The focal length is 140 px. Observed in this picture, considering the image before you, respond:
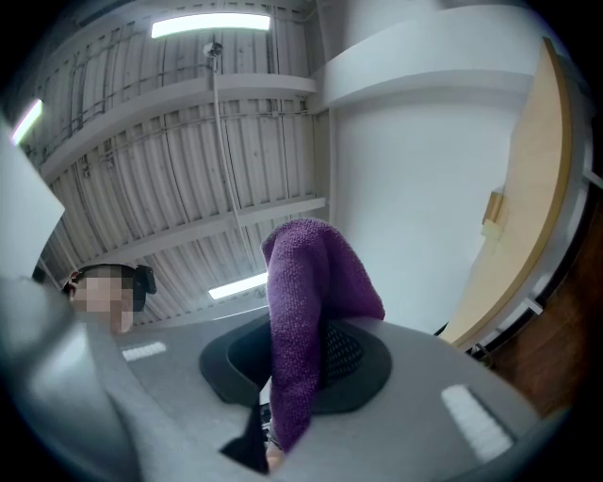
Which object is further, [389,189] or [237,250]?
[237,250]

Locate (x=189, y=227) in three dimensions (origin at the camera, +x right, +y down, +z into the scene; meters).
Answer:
(-1.236, -0.085, 1.401)

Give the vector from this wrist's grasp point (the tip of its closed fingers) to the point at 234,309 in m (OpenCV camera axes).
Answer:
(-1.102, 1.236, 2.079)

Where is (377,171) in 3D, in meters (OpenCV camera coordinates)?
(0.783, -0.626, 1.244)

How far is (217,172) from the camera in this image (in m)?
1.450

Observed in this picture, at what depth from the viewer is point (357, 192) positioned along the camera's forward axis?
1.560 metres

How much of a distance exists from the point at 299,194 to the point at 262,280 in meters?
1.290

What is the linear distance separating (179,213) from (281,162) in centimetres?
142.5

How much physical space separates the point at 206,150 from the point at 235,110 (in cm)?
55.7

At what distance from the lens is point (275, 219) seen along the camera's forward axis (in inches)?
80.95

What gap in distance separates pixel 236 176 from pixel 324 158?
1.126m

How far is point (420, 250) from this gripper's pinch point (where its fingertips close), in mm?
1471

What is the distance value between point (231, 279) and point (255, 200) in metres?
1.327

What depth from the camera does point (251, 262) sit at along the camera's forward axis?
173.5cm

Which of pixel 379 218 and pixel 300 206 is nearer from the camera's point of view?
pixel 379 218

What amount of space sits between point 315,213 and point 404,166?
4.864 ft

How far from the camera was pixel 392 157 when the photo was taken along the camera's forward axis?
1.052 meters

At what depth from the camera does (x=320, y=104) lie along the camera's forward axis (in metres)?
1.277

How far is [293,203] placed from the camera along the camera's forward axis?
1771mm

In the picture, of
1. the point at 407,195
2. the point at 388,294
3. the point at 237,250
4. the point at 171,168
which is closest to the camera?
the point at 407,195

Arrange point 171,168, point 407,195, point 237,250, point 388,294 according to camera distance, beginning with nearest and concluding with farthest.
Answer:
point 407,195 → point 171,168 → point 388,294 → point 237,250

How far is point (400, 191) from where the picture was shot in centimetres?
109.7

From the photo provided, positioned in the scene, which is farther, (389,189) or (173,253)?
(173,253)

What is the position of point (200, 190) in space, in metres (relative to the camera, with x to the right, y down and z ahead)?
(-1.150, -0.519, 1.447)

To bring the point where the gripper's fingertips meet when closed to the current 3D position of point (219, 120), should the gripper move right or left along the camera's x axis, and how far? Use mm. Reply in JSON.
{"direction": "left", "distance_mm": 698}

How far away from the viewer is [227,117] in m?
1.230

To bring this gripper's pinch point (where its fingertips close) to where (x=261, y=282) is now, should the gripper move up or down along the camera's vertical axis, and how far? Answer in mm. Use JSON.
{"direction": "down", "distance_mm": 561}
